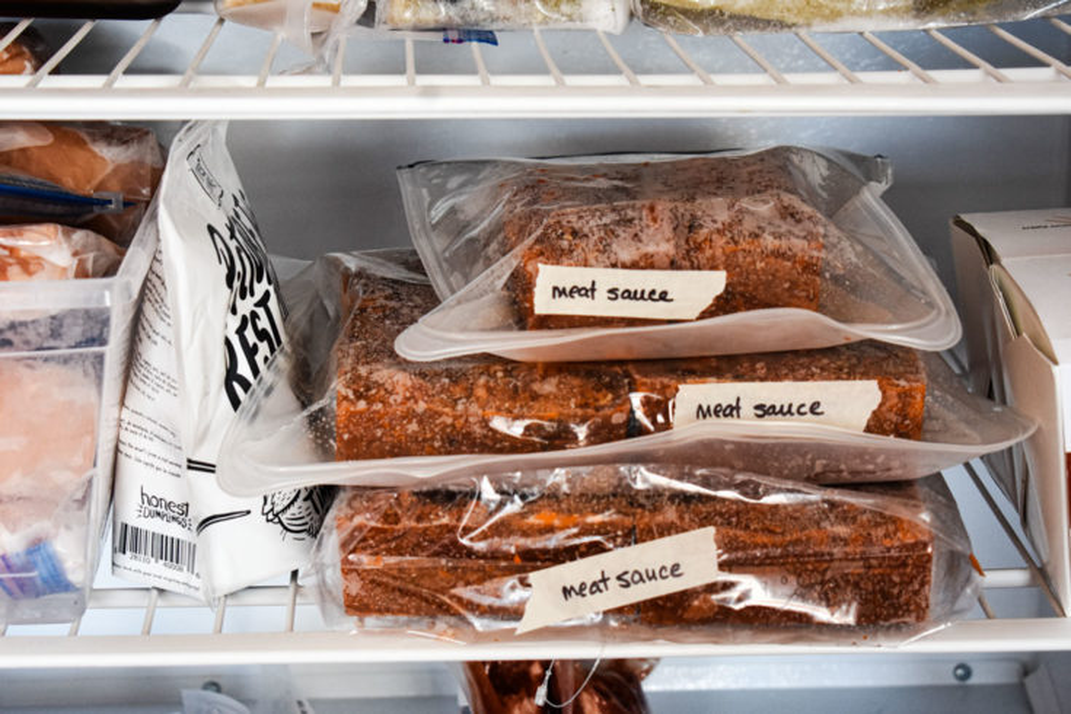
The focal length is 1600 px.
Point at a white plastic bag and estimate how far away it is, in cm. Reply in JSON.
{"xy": [200, 389], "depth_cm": 64.1}
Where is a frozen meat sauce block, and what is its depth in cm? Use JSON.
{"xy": [567, 526], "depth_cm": 62.1}
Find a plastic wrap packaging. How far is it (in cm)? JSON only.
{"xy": [580, 402], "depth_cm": 62.4}
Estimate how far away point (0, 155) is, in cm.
66.5
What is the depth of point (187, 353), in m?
0.631
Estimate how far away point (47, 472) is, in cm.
63.2
